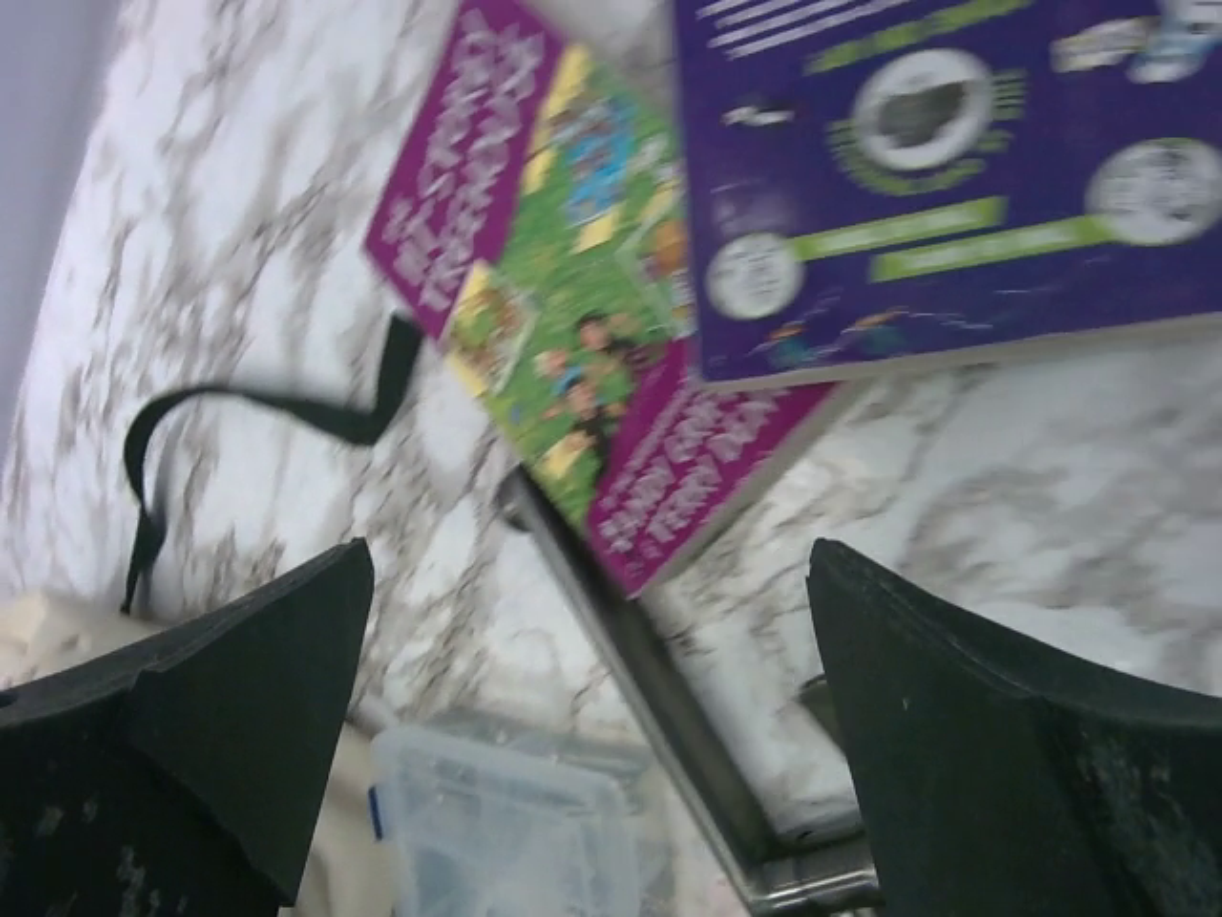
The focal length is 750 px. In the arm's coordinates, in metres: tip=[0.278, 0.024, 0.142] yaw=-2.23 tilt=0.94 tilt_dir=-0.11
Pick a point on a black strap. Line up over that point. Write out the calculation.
Black strap: at (350, 425)
Going straight down, the gripper lands at: (820, 486)
Gap right in the picture ≈ -0.244 m
Gap up in the picture ≈ 0.017 m
Picture right, in the arm's axes = (cos(yaw), sin(yaw)) = (cos(-2.23), sin(-2.23)) = (-0.612, -0.790)
Picture up, in the arm's axes = (-sin(yaw), cos(yaw)) = (0.790, -0.612)
Move = gap right × picture right + gap up × picture up = -0.244 × (-0.612, -0.790) + 0.017 × (0.790, -0.612) = (0.163, 0.182) m
Target = tip + move = (0.278, 0.024) + (0.163, 0.182) = (0.441, 0.206) m
Length of the move = √(0.163² + 0.182²) = 0.244 m
Already lined up (within 0.02 m)? 0.244 ≥ 0.02, so no
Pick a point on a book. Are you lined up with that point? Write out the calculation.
Book: at (527, 234)
Going straight down, the gripper lands at: (820, 486)
Gap right in the picture ≈ -0.098 m
Gap up in the picture ≈ 0.090 m
Picture right, in the arm's axes = (cos(yaw), sin(yaw)) = (cos(-2.23), sin(-2.23)) = (-0.612, -0.790)
Picture up, in the arm's axes = (-sin(yaw), cos(yaw)) = (0.790, -0.612)
Move = gap right × picture right + gap up × picture up = -0.098 × (-0.612, -0.790) + 0.090 × (0.790, -0.612) = (0.131, 0.022) m
Target = tip + move = (0.278, 0.024) + (0.131, 0.022) = (0.409, 0.046) m
Length of the move = √(0.131² + 0.022²) = 0.133 m
Lined up (within 0.02 m)? 0.133 ≥ 0.02, so no
